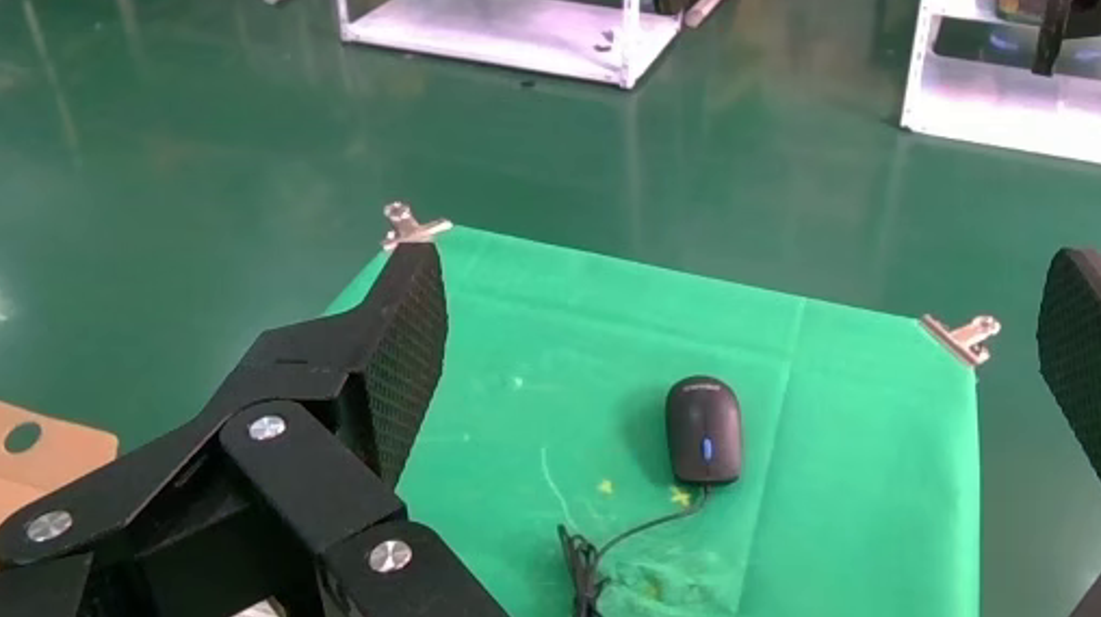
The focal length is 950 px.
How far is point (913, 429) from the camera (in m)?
0.790
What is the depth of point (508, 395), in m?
0.795
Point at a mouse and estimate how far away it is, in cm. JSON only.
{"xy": [703, 431], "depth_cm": 72.9}
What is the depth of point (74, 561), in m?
0.087
